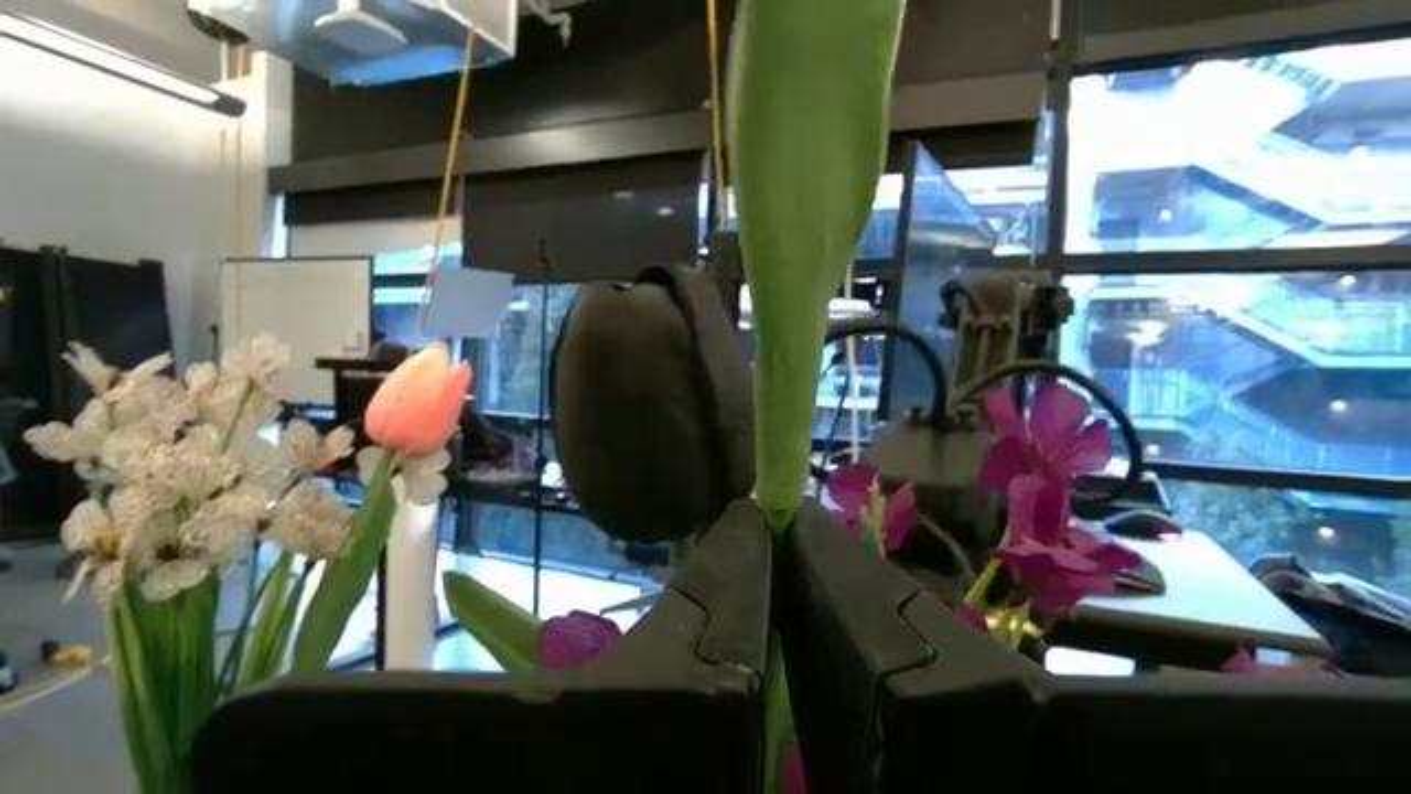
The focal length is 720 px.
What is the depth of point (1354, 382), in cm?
279.0
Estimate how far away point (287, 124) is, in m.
4.516
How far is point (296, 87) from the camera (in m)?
4.408
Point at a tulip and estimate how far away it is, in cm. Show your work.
Pixel: (413, 409)
Edges: (389, 448), (450, 362)
Apparent size = sqrt((450 - 389)^2 + (448 - 362)^2) = 105 px
True size ≈ 4.0 cm
Depth = focal length * true size / apparent size = 720 * 4.0 / 105 = 27.4 cm
